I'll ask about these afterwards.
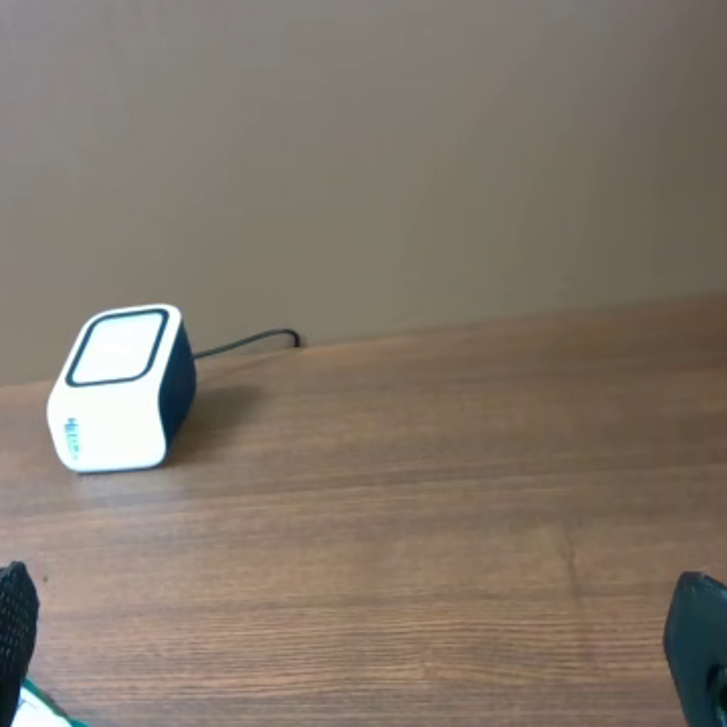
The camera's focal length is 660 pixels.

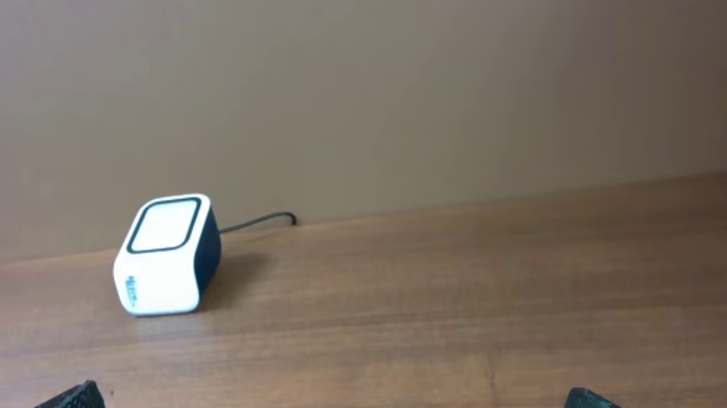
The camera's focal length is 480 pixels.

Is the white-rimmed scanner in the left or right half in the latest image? Left.
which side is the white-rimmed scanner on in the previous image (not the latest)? Left.
